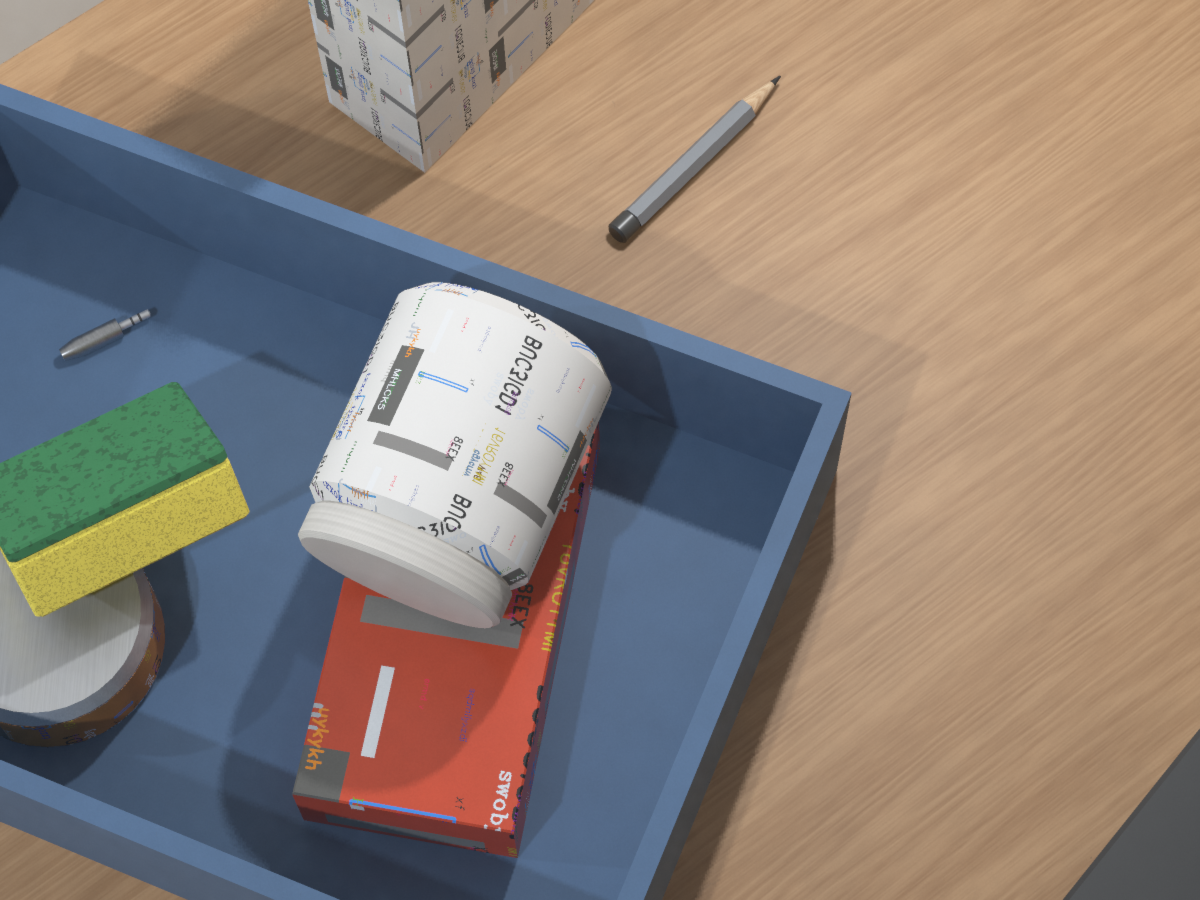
how far apart the sponge at [113, 498] and the plug at [99, 336]
Report lengths in inches. Just the number. 5.4
Distance, the jar at [455, 453] to the pencil at [688, 164], in inches? Just the number. 9.4
which one is more distant the pencil at [688, 164] or the jar at [455, 453] pencil
Camera-to-plug at [99, 336] range, in inches? Just the number. 40.8
Tell me the distance from the viewpoint to the spot at pixel [1133, 536]. Report lengths in inches. Just the number. 39.7
Find the depth of the sponge at [113, 498]. Report lengths in inches. Just the number. 36.1
